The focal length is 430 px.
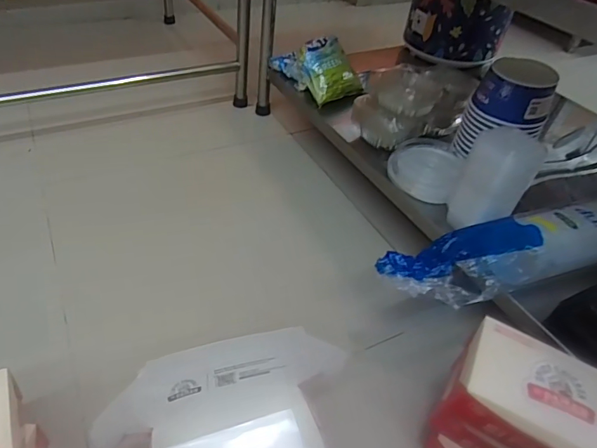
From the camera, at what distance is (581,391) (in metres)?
0.468

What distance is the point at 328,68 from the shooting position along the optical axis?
0.973 metres

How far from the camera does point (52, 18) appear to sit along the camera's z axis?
154.2 cm

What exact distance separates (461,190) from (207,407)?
19.08 inches

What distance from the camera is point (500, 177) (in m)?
0.624

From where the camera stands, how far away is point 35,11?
1.506 meters

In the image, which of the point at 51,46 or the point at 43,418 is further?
the point at 51,46

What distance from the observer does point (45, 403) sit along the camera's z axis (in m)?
0.568

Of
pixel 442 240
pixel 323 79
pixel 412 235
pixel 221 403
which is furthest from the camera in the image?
pixel 323 79

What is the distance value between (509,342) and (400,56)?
0.997 metres

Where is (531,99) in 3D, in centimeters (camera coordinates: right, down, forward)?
(37.2, -19.9, 72.6)

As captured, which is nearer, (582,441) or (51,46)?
(582,441)

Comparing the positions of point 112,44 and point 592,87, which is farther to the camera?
point 112,44

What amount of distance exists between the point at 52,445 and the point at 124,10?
151.9cm

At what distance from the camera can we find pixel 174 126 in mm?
1202

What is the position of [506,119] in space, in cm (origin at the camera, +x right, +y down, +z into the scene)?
(33.6, -17.0, 73.2)

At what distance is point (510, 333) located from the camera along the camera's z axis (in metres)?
0.516

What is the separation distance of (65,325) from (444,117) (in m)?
0.796

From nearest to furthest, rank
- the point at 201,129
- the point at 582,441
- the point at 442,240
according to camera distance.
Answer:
the point at 582,441 → the point at 442,240 → the point at 201,129

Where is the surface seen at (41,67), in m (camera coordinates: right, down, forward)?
(-1.009, -0.615, 1.637)

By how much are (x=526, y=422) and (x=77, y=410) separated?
54.5cm

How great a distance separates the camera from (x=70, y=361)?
62.6cm

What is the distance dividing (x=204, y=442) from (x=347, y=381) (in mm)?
237
